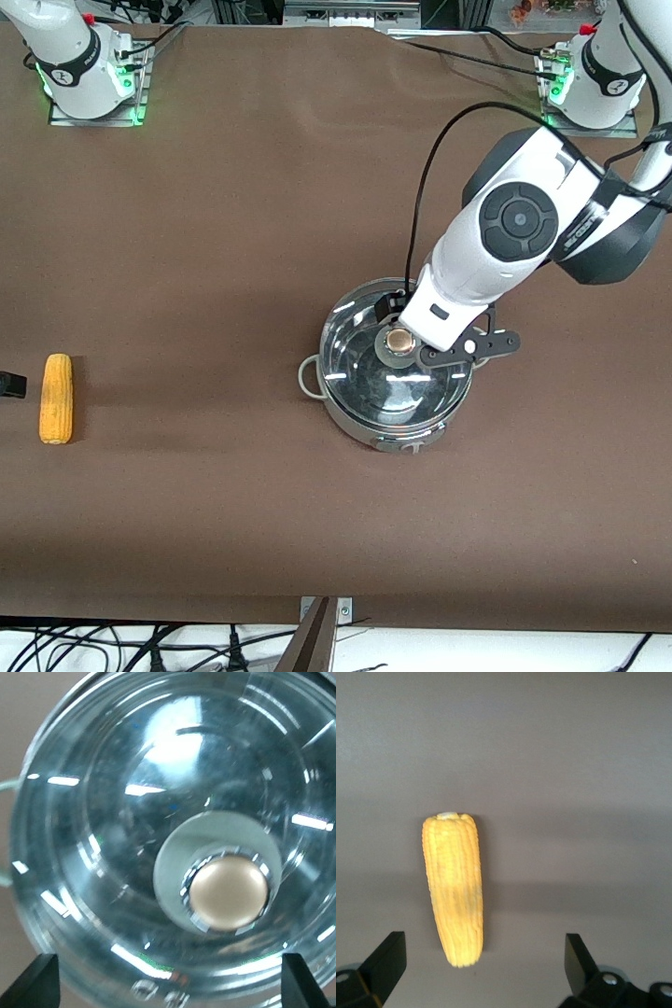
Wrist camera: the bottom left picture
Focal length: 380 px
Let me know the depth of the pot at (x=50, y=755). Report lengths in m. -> 0.226m.
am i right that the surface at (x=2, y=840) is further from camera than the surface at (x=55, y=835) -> Yes.
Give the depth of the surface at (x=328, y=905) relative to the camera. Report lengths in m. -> 0.257m.
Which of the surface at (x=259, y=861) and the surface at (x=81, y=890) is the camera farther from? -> The surface at (x=81, y=890).
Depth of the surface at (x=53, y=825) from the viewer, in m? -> 0.248m.
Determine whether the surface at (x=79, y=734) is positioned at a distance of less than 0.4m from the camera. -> Yes.
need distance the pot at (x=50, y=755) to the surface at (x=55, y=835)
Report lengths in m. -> 0.053m.
